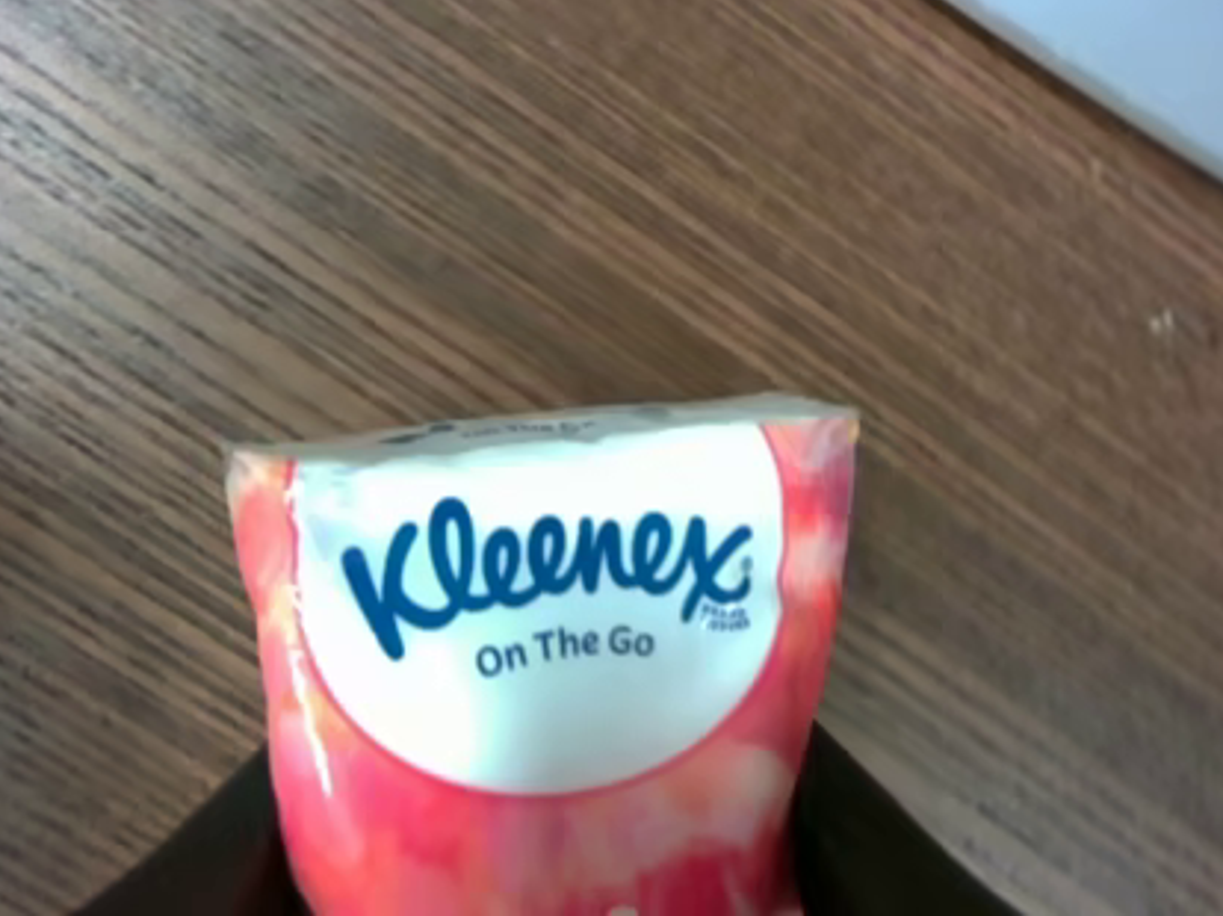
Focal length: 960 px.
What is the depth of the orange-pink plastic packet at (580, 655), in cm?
7.0
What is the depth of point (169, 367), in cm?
10.6
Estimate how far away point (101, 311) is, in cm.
10.6
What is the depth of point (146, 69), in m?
0.108
